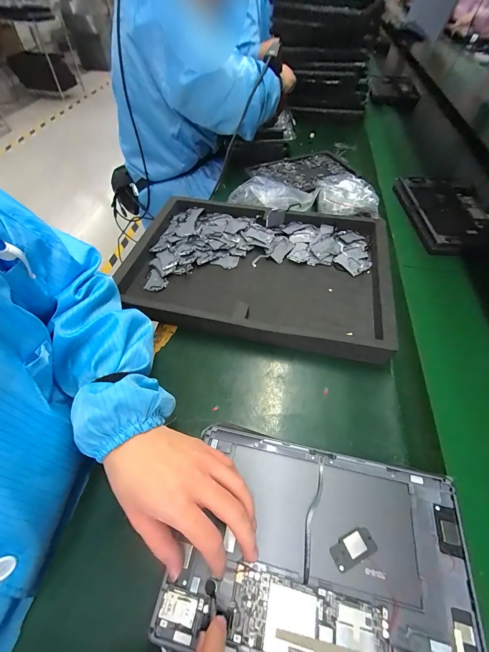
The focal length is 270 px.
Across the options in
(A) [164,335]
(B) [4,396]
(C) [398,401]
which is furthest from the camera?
(A) [164,335]

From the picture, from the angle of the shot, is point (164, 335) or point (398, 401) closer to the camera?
point (398, 401)

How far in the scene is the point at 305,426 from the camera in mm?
329

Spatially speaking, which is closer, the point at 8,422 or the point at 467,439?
the point at 8,422

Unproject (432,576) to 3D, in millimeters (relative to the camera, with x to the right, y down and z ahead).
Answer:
(161, 215, 230)

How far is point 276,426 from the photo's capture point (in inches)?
12.85

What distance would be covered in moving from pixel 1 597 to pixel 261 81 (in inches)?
32.37

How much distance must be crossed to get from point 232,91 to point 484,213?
0.631 meters

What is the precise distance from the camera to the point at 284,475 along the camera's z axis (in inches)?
11.88

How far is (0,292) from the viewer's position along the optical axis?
0.633 feet

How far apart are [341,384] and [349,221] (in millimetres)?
330

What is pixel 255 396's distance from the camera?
1.146 feet

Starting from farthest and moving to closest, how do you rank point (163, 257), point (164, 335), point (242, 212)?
1. point (242, 212)
2. point (163, 257)
3. point (164, 335)

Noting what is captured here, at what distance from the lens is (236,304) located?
15.72 inches

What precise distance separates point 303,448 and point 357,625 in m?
0.132

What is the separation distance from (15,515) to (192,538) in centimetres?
14.0

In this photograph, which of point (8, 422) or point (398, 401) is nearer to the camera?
point (8, 422)

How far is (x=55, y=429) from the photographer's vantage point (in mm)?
243

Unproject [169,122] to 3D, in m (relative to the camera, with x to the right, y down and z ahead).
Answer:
(-0.184, -0.497, 0.654)

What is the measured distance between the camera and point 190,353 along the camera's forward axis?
15.29 inches

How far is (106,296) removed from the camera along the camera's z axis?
0.325 metres

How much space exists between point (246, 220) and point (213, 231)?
75 mm

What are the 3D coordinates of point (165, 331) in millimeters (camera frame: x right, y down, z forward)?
(-121, 9, 410)
